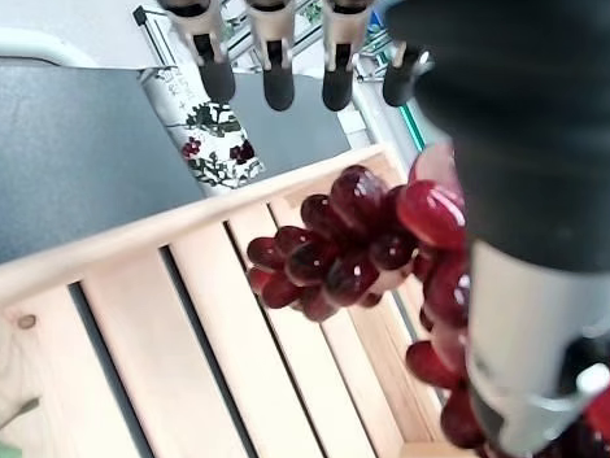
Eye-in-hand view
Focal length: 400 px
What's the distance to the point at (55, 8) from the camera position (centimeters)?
Around 110.3 centimeters.
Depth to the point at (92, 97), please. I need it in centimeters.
Around 36.3 centimeters.
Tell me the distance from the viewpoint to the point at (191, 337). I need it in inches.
Around 12.8 inches.
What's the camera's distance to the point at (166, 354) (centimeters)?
Around 30.5 centimeters.
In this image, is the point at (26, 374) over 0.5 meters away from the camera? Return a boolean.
False
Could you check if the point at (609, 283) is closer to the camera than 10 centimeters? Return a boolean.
True
